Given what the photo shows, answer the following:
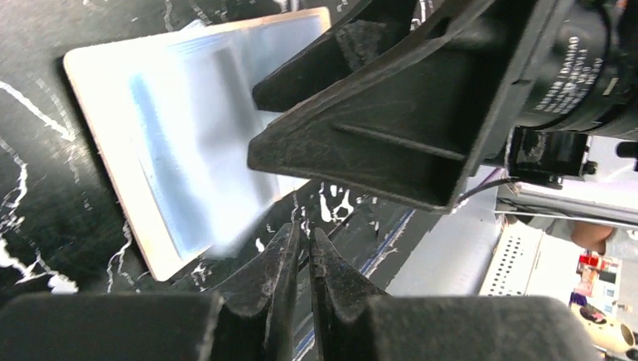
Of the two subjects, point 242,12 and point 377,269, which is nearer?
point 242,12

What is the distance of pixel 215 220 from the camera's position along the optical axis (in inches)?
7.50

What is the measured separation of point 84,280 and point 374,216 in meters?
0.249

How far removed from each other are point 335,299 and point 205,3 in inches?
6.10

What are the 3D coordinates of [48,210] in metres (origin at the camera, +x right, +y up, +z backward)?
(-0.102, -0.011, -0.131)

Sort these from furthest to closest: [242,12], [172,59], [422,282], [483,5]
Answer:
[422,282]
[242,12]
[172,59]
[483,5]

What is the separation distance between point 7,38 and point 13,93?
0.69 inches

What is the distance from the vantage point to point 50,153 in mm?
128

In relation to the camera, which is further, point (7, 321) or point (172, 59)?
point (172, 59)

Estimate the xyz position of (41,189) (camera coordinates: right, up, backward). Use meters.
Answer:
(-0.103, -0.003, -0.128)

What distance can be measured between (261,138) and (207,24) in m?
0.077

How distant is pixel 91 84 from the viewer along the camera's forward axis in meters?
0.131

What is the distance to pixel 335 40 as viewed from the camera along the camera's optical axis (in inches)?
7.17

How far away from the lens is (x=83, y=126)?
5.33 inches

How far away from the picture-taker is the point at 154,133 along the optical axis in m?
0.155

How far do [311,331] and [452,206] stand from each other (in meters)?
0.201

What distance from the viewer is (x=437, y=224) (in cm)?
49.0

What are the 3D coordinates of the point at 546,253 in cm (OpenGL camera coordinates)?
(56.2, -18.2, -89.1)

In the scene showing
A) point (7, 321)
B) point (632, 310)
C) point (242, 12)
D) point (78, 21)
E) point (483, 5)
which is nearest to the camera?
point (7, 321)

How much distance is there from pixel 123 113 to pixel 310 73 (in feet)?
0.304

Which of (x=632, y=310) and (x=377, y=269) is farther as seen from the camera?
(x=632, y=310)

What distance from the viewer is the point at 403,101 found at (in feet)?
0.423

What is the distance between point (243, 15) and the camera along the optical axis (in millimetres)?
185
